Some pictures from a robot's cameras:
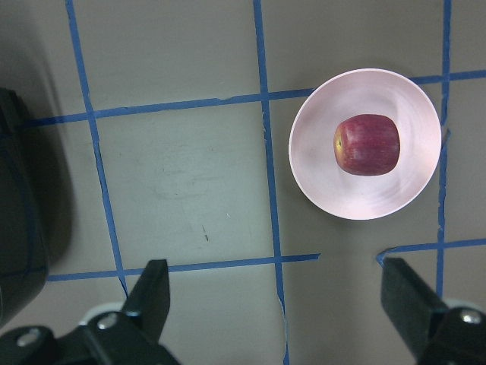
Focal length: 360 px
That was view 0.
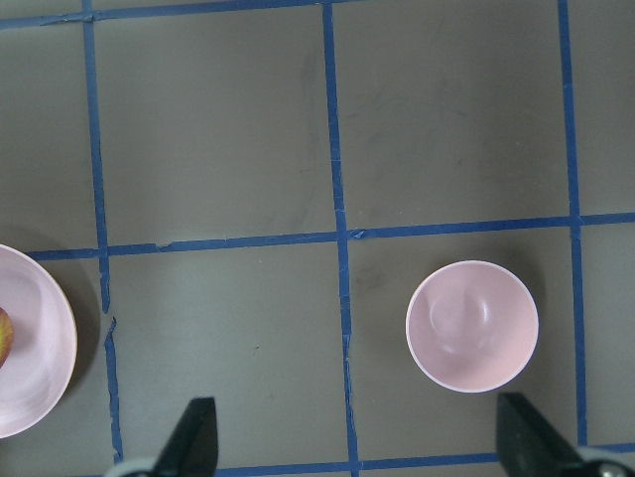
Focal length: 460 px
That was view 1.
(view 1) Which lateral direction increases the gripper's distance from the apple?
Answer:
Right.
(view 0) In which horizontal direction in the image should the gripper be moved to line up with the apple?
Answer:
Right.
